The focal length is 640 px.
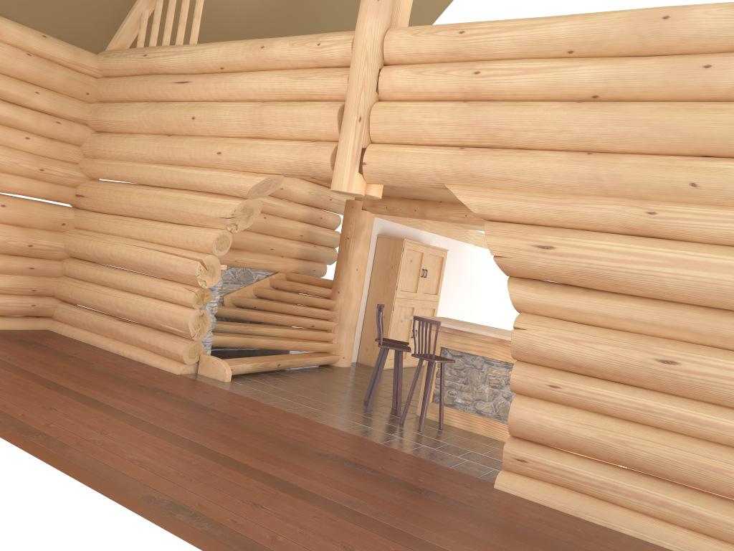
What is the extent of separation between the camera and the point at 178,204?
28.6 ft

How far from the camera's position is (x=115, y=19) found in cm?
974

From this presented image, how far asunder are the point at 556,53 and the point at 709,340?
117 inches

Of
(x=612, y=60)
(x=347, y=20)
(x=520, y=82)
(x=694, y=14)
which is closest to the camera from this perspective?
(x=694, y=14)

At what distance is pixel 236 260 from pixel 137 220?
1.82 m

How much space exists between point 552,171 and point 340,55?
9.89 feet

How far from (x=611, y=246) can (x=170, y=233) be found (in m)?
5.90

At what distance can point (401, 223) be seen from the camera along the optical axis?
40.9ft

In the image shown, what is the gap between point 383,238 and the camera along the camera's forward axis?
462 inches

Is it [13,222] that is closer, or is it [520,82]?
[520,82]

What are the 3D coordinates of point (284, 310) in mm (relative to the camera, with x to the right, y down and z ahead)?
(-1413, 598, 10940)

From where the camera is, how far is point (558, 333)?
572 centimetres

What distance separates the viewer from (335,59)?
7.49m

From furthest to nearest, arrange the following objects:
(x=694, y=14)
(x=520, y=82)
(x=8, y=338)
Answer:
(x=8, y=338)
(x=520, y=82)
(x=694, y=14)

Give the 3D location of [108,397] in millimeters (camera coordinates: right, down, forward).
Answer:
(-2733, 1292, 6723)

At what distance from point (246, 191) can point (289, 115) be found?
1.11 metres

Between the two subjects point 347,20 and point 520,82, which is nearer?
point 520,82

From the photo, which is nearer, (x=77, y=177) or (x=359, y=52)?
(x=359, y=52)

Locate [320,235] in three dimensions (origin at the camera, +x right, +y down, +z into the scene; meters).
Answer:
(-0.90, -0.77, 12.31)

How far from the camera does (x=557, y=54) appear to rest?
6094 millimetres

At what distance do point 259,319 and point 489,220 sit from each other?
17.4ft

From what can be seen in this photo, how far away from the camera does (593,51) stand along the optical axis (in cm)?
590

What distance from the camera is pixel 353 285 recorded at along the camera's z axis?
11129mm
